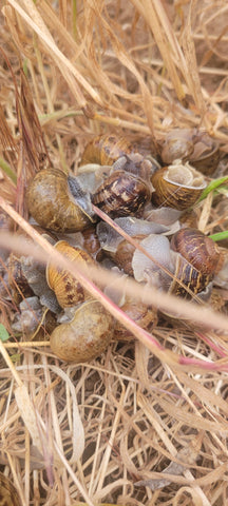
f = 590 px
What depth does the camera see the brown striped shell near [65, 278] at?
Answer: 249 mm
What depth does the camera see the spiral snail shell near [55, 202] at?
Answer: 260 mm
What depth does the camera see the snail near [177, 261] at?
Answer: 261 mm
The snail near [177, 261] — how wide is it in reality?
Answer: 28 mm
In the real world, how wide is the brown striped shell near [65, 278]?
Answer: 26 mm
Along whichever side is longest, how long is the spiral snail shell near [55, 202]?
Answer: 30 mm
